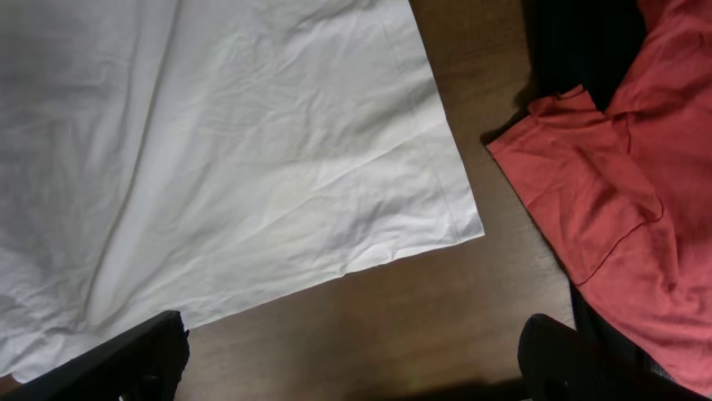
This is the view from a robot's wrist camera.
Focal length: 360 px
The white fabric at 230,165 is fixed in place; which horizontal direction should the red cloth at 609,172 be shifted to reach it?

left

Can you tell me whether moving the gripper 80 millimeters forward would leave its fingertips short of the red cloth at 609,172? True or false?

true

